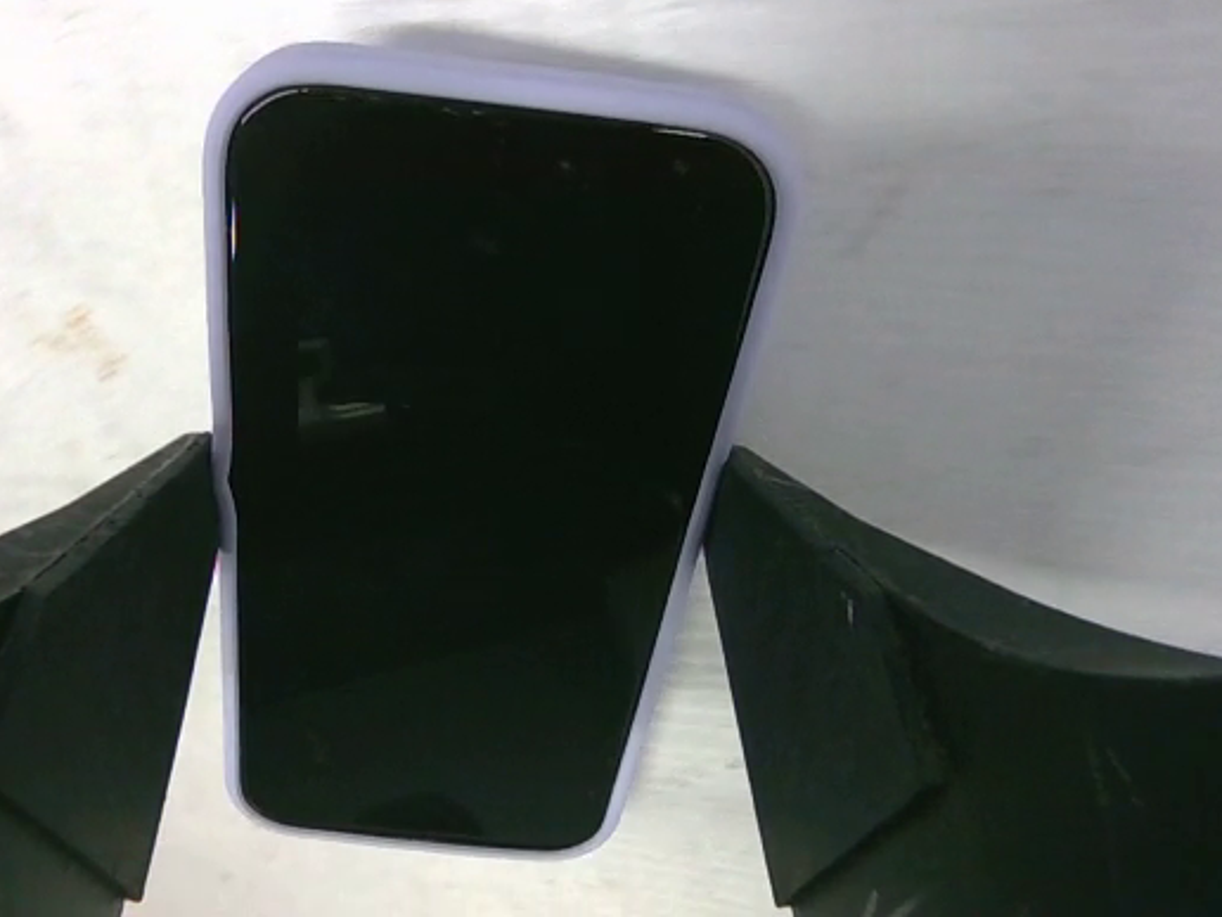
Query: Before I do anything, I need to know how wide the phone is.
Result: Roughly 71 millimeters
